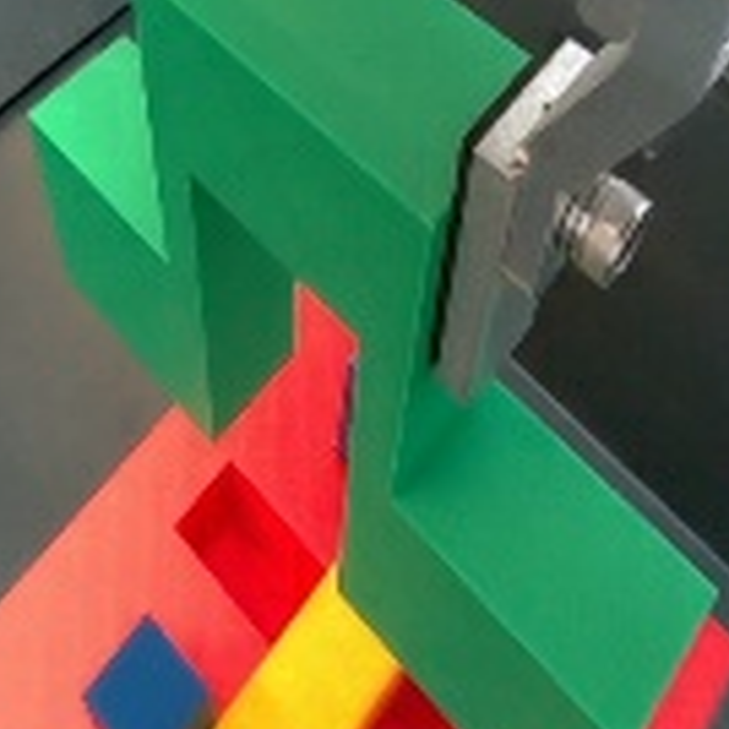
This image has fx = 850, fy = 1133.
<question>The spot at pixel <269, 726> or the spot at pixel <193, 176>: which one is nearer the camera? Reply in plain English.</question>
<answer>Looks like the spot at pixel <193, 176>.</answer>
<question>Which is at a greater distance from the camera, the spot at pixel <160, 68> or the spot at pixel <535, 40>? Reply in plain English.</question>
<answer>The spot at pixel <535, 40>, by depth.</answer>
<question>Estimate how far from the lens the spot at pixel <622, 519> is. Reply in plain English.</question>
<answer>The spot at pixel <622, 519> sits about 16.2 centimeters away.</answer>
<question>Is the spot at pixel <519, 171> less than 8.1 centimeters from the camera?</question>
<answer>No.</answer>
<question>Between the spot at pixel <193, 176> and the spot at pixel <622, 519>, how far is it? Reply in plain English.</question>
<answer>About 9.3 centimeters.</answer>
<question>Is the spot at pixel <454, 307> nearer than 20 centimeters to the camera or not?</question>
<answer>Yes.</answer>
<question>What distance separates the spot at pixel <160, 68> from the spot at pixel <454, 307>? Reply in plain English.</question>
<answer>I'd say 6.0 centimeters.</answer>
